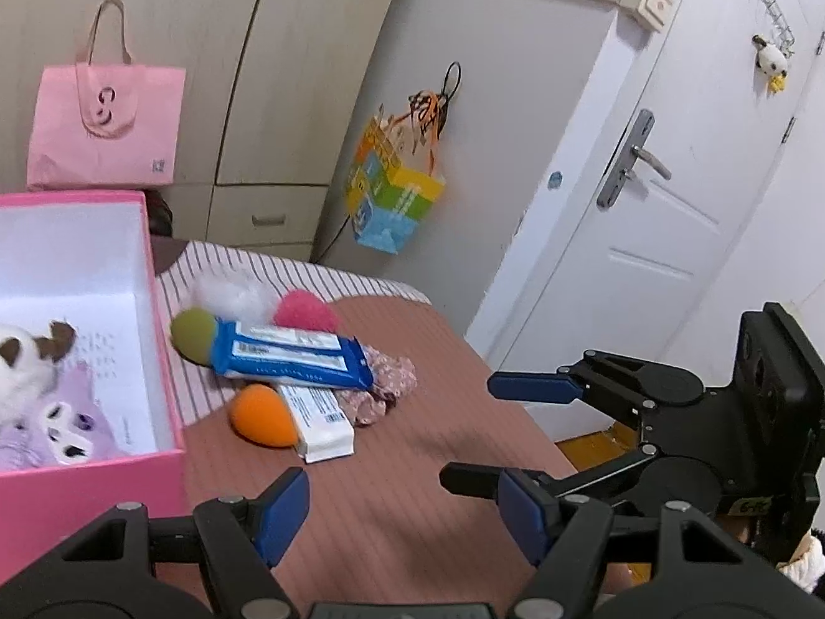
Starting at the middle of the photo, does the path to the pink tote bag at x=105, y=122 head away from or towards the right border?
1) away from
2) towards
1
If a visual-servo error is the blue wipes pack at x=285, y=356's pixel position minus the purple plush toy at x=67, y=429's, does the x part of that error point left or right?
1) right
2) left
1
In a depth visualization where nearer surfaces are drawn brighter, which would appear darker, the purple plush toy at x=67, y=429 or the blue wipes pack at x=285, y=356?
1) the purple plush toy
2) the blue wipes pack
2
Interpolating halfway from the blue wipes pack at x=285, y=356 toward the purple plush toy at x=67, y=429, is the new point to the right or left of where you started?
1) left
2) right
1
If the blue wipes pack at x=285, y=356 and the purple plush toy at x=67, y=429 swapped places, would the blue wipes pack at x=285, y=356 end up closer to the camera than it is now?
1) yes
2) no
1
